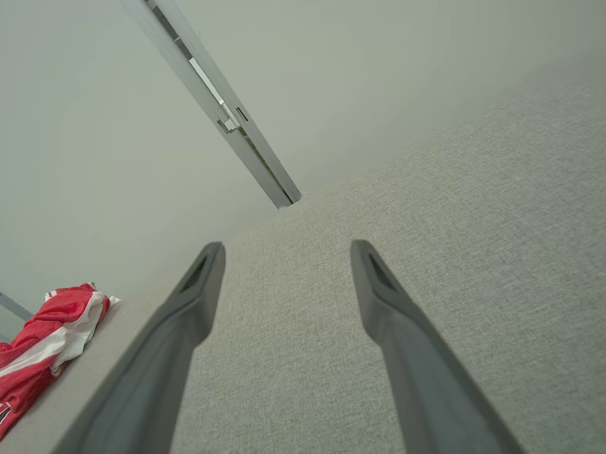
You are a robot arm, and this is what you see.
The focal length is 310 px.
The difference in camera distance, pixel x=425, y=123 minus pixel x=70, y=292, is 19.0cm.
The garment at pixel x=40, y=354 has a depth from the camera of 43.6cm.
distance from pixel x=425, y=123 to the garment at pixel x=40, y=354 is roughly 84.5cm
